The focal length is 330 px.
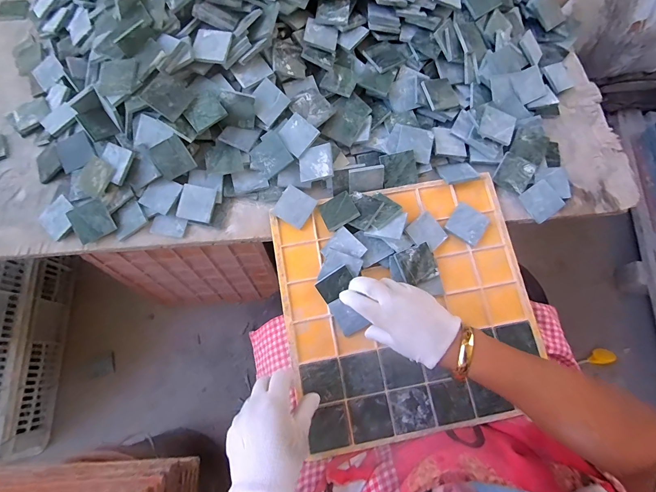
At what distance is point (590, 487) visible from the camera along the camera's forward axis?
349 millimetres

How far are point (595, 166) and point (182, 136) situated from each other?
0.618 metres

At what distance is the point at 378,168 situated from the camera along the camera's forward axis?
45.0 cm

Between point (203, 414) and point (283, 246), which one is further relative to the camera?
point (203, 414)

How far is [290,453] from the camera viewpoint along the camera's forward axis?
31.0 centimetres

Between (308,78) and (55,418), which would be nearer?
(308,78)

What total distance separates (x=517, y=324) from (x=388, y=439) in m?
0.222

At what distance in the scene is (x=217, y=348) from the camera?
2.954 feet

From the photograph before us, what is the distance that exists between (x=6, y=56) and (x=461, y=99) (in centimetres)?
76.3

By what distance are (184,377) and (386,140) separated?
0.788 meters

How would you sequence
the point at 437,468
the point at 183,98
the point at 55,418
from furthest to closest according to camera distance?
the point at 55,418 > the point at 183,98 > the point at 437,468

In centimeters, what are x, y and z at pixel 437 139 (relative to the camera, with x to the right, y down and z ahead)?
(16.3, -15.9, 48.0)

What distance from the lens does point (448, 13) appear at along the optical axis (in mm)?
505

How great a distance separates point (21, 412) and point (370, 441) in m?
0.785

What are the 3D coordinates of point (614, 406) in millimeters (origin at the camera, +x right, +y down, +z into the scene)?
(251, 141, 284)

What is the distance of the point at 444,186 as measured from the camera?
0.469 m

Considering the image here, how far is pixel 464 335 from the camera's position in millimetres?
353

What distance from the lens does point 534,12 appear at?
573 mm

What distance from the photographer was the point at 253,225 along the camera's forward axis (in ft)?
1.552

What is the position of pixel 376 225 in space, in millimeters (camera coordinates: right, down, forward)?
(64, -28, 432)

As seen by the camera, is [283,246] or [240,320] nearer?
[283,246]

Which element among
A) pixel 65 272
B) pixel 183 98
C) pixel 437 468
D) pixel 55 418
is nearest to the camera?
pixel 437 468

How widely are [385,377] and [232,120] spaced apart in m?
0.411
